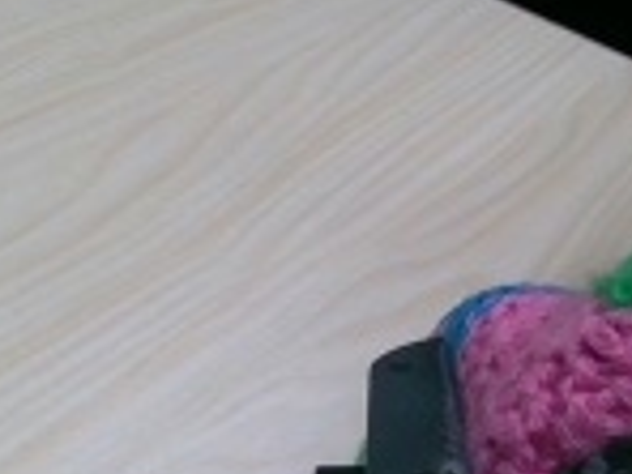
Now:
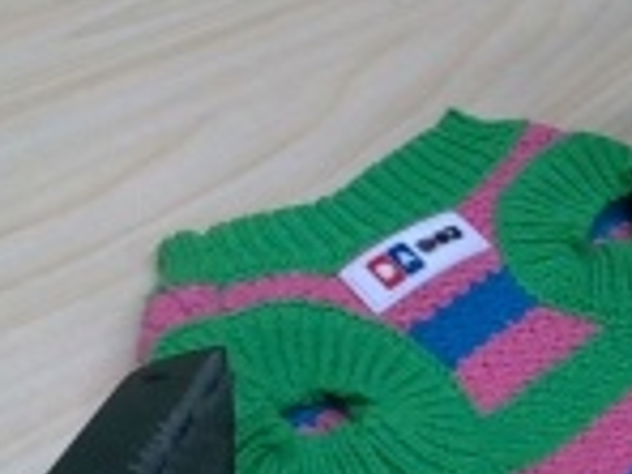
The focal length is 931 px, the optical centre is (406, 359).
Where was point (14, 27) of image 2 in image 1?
out of view
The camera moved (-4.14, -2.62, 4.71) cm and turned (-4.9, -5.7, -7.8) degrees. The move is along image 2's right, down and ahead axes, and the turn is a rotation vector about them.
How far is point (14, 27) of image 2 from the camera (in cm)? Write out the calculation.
Match in image 1: out of view, so can't triangulate
Depth by eye ≈ 25.6 cm
